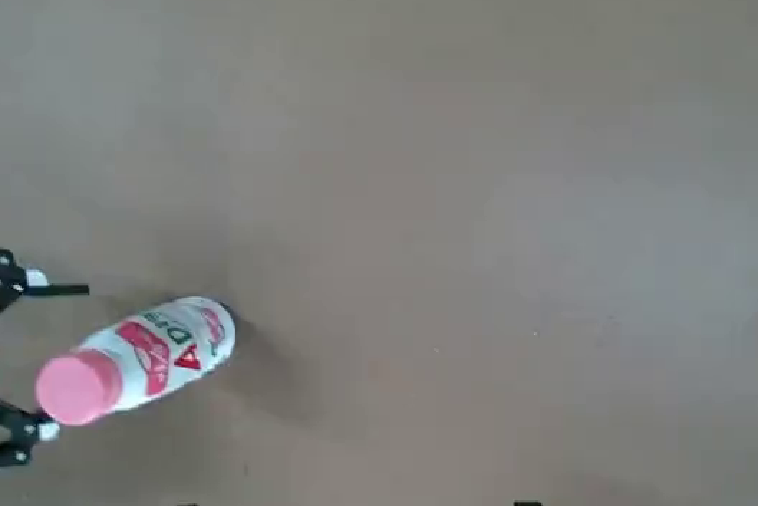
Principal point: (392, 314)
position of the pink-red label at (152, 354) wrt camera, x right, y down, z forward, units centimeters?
-14.8, 2.5, 34.3

